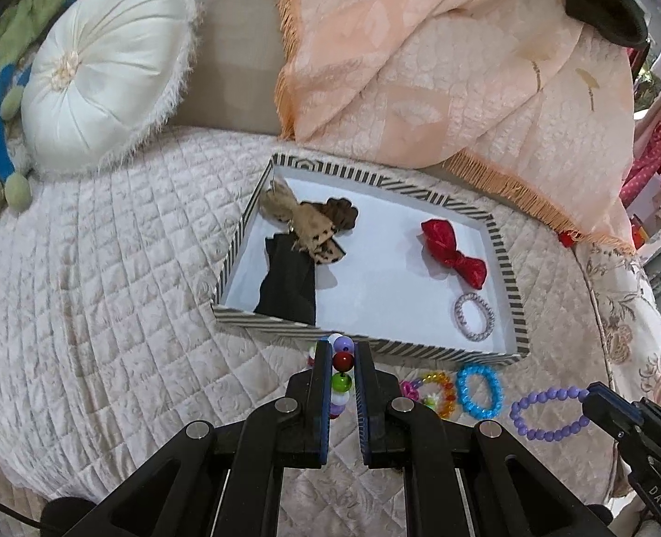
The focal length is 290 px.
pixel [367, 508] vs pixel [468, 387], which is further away pixel [468, 387]
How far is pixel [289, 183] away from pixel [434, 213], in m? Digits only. 0.208
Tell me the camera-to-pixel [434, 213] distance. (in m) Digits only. 0.392
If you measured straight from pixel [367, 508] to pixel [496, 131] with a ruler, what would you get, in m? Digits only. 0.515
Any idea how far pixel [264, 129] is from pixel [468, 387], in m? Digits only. 0.501
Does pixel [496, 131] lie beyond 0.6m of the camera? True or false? False
